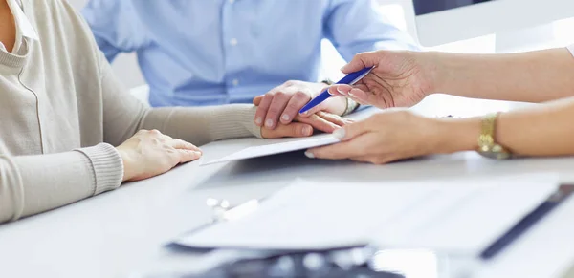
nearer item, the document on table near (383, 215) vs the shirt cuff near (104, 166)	the document on table
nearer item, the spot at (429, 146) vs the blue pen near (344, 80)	the spot at (429, 146)
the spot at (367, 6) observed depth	197 centimetres
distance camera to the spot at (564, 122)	114 centimetres
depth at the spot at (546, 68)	137 centimetres
